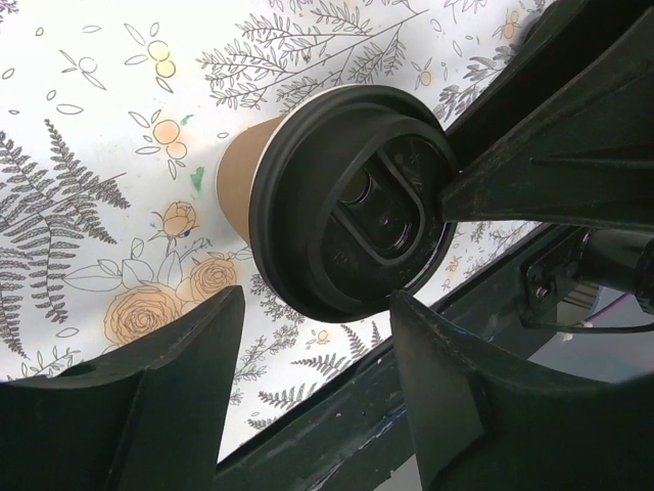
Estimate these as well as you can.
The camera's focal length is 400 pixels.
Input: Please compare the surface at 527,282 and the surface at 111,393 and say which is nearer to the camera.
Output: the surface at 111,393
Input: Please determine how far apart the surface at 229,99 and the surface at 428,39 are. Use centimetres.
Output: approximately 14.4 cm
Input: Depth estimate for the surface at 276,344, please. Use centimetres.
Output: approximately 25.9 cm
